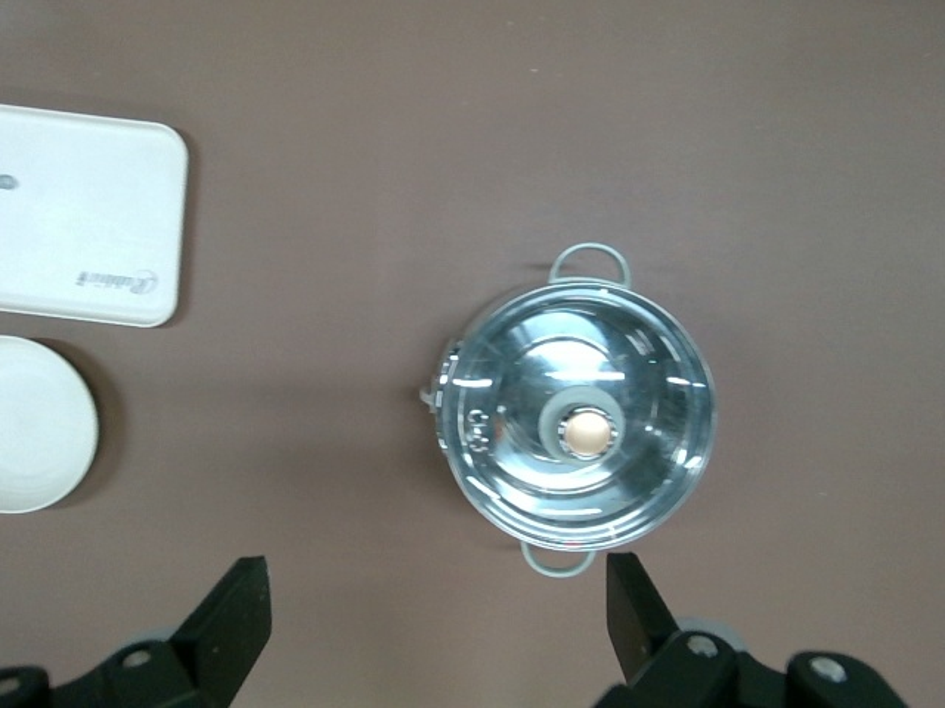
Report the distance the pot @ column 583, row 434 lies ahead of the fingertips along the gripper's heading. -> Something like 28.5 cm.
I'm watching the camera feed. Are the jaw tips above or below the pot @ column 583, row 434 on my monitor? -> In the photo, the jaw tips are below the pot @ column 583, row 434.
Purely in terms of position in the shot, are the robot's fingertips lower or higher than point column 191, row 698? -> In the shot, the robot's fingertips appear higher than point column 191, row 698.
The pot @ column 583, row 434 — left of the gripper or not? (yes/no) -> No.
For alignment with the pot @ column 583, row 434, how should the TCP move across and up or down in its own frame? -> It's 9.9 cm right and 3.5 cm down.
